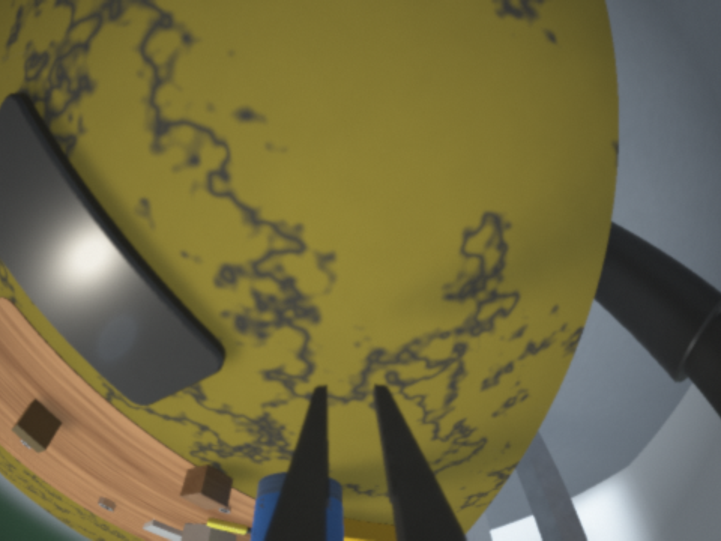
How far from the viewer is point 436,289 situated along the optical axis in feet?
0.39

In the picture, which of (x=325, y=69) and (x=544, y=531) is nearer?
(x=325, y=69)

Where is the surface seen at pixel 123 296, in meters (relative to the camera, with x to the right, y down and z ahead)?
(-0.088, 0.010, 0.096)

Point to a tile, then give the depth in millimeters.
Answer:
(162, 528), 231 millimeters

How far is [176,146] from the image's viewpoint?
0.08m

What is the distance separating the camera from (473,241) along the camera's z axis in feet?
0.36

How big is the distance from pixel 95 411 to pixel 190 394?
0.09 meters

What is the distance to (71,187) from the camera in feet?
0.24

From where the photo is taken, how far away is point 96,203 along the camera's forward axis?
0.08 meters

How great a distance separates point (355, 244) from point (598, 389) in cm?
251.0

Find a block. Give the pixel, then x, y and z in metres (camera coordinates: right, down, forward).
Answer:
[206,487], at (-0.090, 0.137, 0.149)

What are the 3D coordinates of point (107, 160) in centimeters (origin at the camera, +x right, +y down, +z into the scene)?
(-8.6, -3.9, 8.0)

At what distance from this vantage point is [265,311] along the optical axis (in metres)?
0.12

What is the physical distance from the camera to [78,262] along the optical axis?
0.09m

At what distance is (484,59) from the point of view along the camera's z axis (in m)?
0.08

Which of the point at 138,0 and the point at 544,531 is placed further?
the point at 544,531

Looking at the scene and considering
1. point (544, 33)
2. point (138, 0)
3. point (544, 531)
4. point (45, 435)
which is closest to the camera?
point (138, 0)

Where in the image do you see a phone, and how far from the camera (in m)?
[83,263], 0.087 m

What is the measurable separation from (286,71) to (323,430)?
0.10 meters

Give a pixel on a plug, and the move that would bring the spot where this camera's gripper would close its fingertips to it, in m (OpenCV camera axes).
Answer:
(229, 526), offset (-0.111, 0.206, 0.116)

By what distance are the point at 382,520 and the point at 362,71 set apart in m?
0.33
